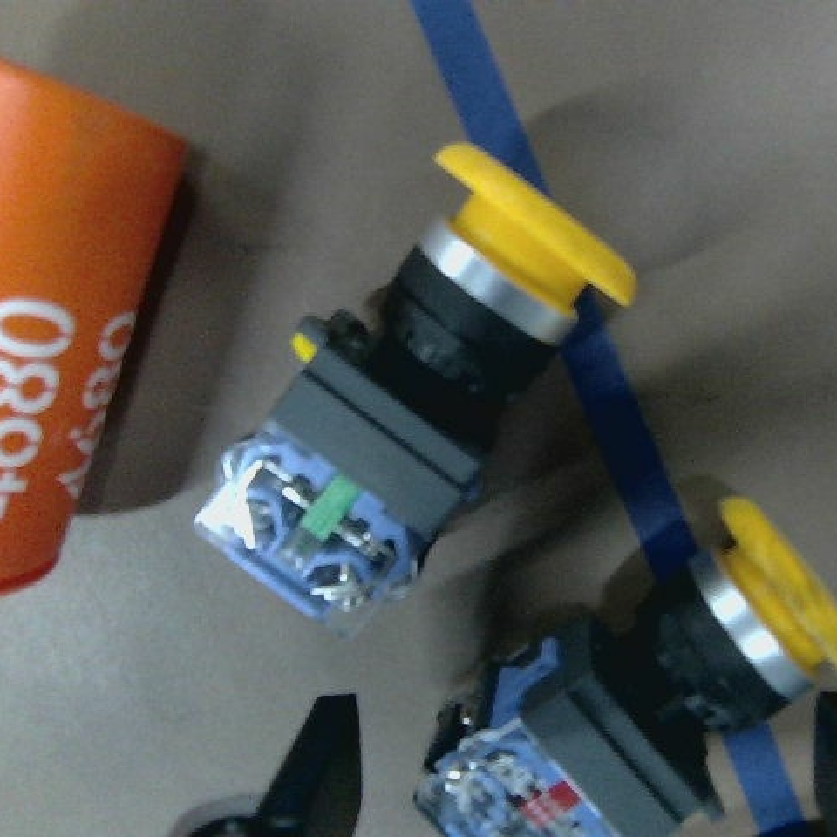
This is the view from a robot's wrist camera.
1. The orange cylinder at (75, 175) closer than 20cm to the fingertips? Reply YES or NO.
YES
